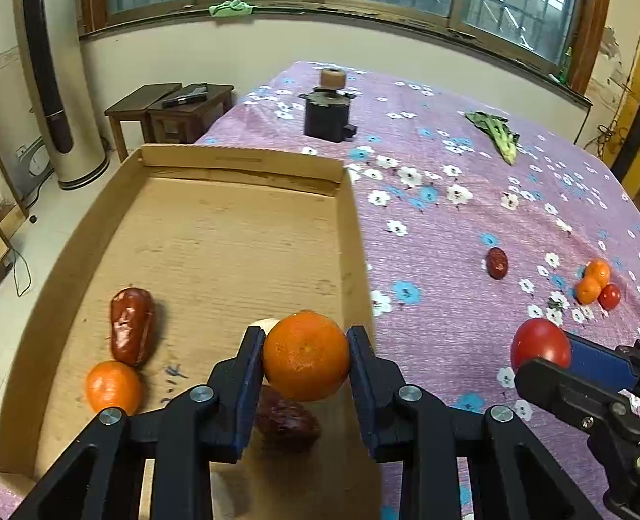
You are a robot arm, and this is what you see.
[request] What's the distance from my viewpoint to the spot at x=262, y=35 in cm? Round it. Tell me briefly.
[reply] Estimated at 110 cm.
[request] What's the distance from my viewpoint to the small mandarin at x=112, y=385 in cm? Round it. Tell me briefly.
[reply] Estimated at 13 cm.
[request] What's the distance from my viewpoint to the shallow cardboard tray at x=239, y=237 in cm? Round it. Tell me briefly.
[reply] Estimated at 24 cm.
[request] What's the distance from my viewpoint to the red date at x=133, y=323 in cm? Round it. Tell me briefly.
[reply] Estimated at 15 cm.
[request] What's the distance from my viewpoint to the spot at x=199, y=13 in cm? Round it. Tell me briefly.
[reply] Estimated at 102 cm.
[request] What's the distance from my viewpoint to the spot at x=444, y=64 in cm? Round it. Tell me briefly.
[reply] Estimated at 106 cm.
[request] The spot at x=327, y=229 — depth in cm? Round it. Tell me briefly.
[reply] 27 cm from the camera.
